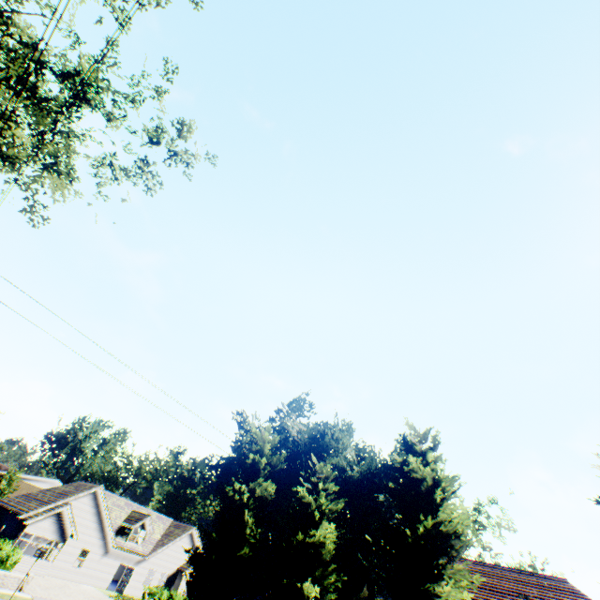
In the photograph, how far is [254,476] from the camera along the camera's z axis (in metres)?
15.2

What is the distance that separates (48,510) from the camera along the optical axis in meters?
29.2

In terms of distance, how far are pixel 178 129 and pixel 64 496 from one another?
126 feet

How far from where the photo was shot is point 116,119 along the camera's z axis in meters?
12.5

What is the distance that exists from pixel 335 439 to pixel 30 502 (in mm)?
34947

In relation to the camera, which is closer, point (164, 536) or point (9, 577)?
point (9, 577)

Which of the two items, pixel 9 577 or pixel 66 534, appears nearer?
pixel 9 577

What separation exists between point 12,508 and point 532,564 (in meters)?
69.7

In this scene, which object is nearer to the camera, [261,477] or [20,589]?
[261,477]

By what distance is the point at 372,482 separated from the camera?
632 inches

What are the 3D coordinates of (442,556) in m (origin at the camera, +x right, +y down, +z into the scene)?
(4.68, 8.45, 9.88)

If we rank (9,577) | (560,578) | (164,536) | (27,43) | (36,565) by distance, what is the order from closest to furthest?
1. (27,43)
2. (560,578)
3. (9,577)
4. (36,565)
5. (164,536)

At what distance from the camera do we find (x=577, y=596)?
11.8 metres

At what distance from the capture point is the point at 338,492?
16.5 metres

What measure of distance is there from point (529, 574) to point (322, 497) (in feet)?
33.0

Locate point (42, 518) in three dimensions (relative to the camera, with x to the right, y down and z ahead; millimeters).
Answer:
(-24622, 20944, 28703)

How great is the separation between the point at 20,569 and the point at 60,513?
14.2 feet

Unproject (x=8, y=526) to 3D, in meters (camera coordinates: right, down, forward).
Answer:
(-27.68, 21.53, 28.53)

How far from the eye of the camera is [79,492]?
32156 millimetres

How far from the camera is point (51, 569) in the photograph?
2917 cm

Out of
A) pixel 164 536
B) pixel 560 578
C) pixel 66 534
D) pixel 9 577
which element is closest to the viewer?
pixel 560 578

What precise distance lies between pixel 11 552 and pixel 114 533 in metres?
14.6

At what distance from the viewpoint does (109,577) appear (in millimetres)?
32625
